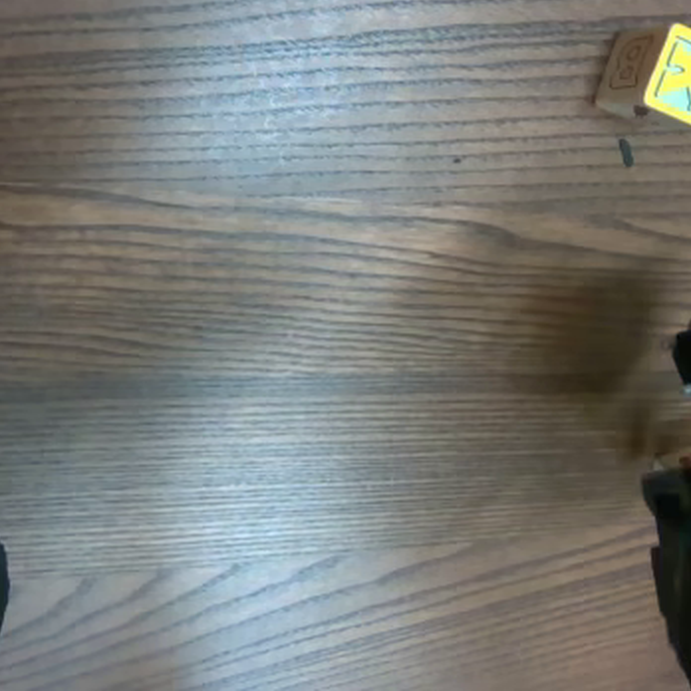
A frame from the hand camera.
Q: lateral delta fingertips to the yellow-faced block at pixel (668, 64)
A: 12.3 centimetres right.
Q: gripper cam: up or down to line up with the yellow-faced block at pixel (668, 64)?
A: Up.
Q: Along the gripper's pointing direction, how far is the fingertip plane from the yellow-faced block at pixel (668, 64)?
A: 18.3 centimetres.
